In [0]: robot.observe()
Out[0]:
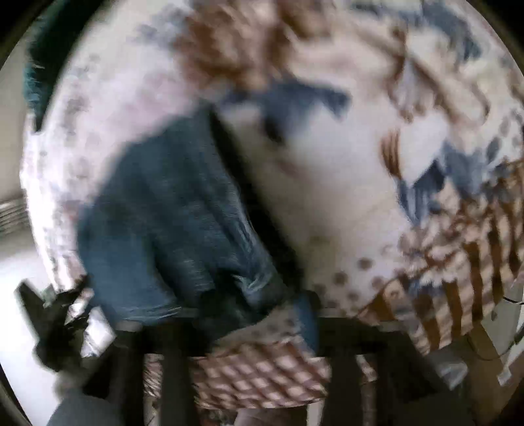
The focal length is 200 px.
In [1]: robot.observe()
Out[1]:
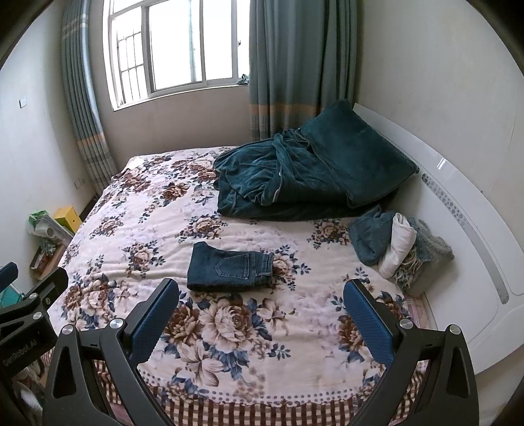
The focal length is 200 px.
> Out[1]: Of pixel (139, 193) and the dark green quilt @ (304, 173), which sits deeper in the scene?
Pixel (139, 193) is more distant.
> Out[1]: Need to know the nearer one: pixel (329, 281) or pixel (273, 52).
I'd say pixel (329, 281).
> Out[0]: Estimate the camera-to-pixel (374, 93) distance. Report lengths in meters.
About 0.106 m.
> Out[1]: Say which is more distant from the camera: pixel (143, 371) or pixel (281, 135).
Pixel (281, 135).
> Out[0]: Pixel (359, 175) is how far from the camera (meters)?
Looks like 0.122 m.
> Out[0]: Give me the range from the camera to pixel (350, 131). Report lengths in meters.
Depth: 0.118 m.
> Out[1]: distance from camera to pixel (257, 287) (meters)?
Maybe 0.665 m.
